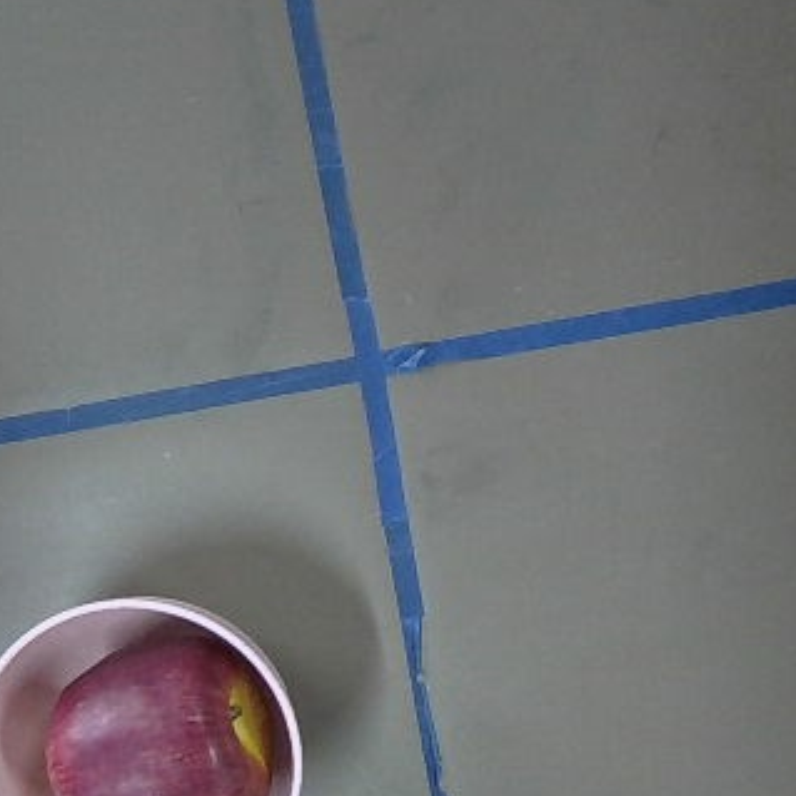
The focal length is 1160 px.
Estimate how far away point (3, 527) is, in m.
0.458
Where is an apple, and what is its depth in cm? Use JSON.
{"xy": [158, 747], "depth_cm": 39.9}
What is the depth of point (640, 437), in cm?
44.9
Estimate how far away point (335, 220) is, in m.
0.438
